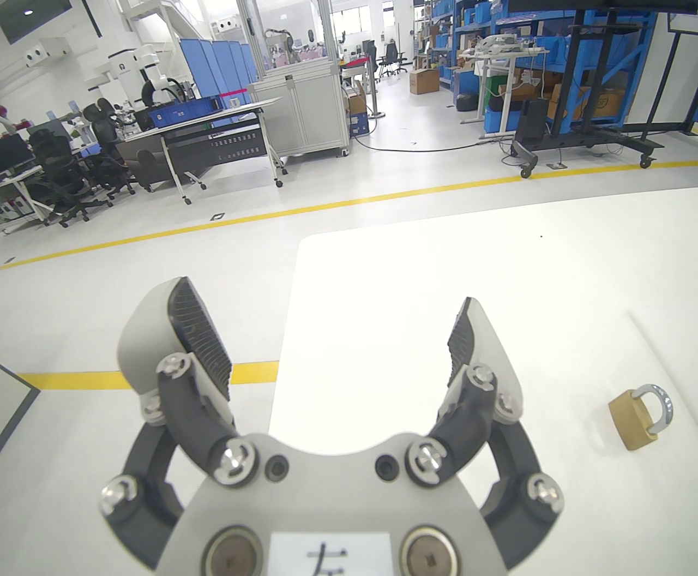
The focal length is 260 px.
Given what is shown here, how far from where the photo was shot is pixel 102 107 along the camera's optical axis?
9.587ft

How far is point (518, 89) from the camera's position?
98.78 inches

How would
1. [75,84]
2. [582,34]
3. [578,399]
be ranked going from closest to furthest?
[578,399] → [582,34] → [75,84]

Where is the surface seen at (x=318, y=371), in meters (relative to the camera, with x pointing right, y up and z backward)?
(-0.025, -0.100, -0.312)

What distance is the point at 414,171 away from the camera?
8.062 ft

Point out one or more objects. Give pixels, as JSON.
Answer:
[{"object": "padlock", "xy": [635, 420]}]

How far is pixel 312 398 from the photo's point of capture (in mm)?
291

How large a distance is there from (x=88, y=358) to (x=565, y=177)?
3.45 metres

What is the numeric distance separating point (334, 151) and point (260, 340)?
2837 millimetres

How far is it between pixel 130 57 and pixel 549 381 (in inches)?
178.55

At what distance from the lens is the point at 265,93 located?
107.49 inches

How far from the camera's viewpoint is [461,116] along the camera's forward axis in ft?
11.53

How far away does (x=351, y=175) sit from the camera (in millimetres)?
2622

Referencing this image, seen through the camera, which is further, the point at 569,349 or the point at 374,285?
the point at 374,285

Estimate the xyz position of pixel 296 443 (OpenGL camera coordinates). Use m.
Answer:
(-0.043, -0.157, -0.260)

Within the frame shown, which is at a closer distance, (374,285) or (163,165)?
(374,285)

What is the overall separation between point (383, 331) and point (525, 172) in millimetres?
2329

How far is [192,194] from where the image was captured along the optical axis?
3020mm
